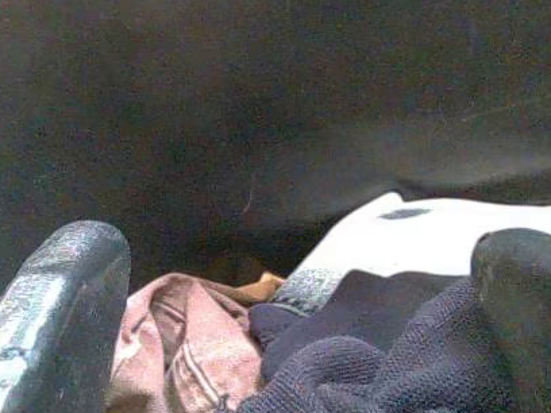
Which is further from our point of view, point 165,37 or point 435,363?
point 165,37

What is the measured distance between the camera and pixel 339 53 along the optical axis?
22.2 centimetres

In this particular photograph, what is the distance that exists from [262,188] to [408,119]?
0.263 feet

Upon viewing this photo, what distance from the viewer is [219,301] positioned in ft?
0.813

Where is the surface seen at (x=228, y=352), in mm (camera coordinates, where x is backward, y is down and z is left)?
(-224, 59, 19)

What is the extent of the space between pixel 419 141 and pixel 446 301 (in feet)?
0.575

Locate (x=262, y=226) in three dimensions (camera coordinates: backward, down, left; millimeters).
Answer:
(-302, 11, 7)

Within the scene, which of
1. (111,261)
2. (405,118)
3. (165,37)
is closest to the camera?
(111,261)

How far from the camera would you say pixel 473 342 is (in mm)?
101

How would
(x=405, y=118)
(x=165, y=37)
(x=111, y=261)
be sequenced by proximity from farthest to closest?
(x=405, y=118) > (x=165, y=37) > (x=111, y=261)

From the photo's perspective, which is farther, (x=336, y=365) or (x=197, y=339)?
(x=197, y=339)

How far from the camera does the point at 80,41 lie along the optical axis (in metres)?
0.175

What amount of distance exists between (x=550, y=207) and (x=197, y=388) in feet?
0.592

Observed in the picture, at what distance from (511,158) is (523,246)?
19.2 centimetres

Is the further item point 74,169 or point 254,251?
point 254,251

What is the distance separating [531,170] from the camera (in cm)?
26.4

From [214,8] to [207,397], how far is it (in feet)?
0.473

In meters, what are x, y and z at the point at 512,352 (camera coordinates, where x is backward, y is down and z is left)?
(-0.091, 0.024, -0.038)

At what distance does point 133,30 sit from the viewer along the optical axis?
0.184m

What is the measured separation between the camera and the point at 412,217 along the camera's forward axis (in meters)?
0.293

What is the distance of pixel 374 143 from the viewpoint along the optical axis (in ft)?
0.909

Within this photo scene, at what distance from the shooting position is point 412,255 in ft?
0.899
